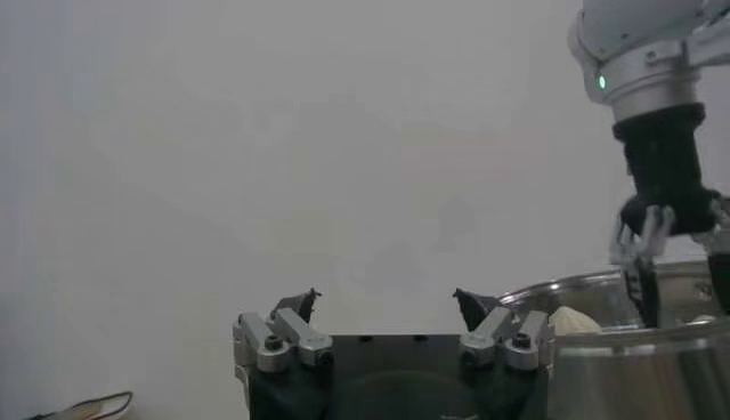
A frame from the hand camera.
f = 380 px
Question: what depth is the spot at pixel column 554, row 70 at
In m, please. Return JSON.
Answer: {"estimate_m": 0.718}

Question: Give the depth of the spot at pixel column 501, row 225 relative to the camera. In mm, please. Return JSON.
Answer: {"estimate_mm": 693}

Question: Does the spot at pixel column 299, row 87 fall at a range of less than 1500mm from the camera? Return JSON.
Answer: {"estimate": true}

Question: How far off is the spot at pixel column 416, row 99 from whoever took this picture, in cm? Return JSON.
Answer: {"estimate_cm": 70.6}

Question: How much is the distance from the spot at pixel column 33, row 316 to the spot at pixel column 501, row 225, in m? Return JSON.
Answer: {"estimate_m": 0.852}

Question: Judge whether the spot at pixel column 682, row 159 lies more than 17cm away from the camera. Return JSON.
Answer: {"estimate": true}

